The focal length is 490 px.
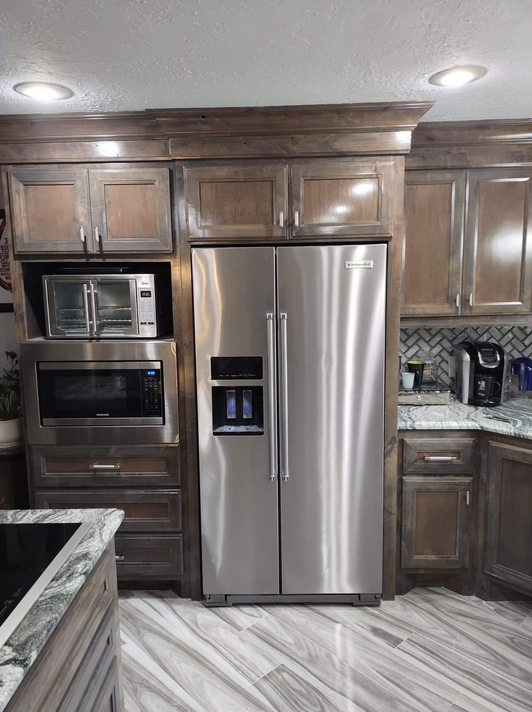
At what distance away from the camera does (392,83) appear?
1.96m

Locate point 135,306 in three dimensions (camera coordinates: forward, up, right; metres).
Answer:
(2.39, 0.24, -0.64)

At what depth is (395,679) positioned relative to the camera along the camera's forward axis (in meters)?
2.07

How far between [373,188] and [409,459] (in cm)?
137

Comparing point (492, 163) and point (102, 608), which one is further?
point (492, 163)

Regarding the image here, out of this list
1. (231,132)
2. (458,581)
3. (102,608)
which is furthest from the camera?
(458,581)

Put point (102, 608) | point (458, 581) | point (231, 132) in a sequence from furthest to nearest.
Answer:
1. point (458, 581)
2. point (231, 132)
3. point (102, 608)

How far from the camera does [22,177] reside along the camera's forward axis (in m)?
2.35

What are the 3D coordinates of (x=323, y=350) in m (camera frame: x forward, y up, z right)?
(2.36, 0.02, 0.28)

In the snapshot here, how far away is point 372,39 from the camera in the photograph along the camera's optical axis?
5.23 ft

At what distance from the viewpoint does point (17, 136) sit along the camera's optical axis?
231 cm

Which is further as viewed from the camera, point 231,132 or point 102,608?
point 231,132

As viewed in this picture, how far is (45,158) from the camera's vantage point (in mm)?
2344

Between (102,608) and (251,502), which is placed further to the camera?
(251,502)

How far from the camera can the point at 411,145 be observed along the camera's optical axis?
2553 millimetres

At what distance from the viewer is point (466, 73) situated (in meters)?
1.87

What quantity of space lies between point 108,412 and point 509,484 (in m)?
2.04

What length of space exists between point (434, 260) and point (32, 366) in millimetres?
2151

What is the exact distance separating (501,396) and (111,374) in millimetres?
2136

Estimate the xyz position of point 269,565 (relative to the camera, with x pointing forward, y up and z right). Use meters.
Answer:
(2.51, -1.07, 0.02)

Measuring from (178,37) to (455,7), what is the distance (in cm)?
83

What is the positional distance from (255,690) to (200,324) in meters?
1.60

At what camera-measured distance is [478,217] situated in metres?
2.60
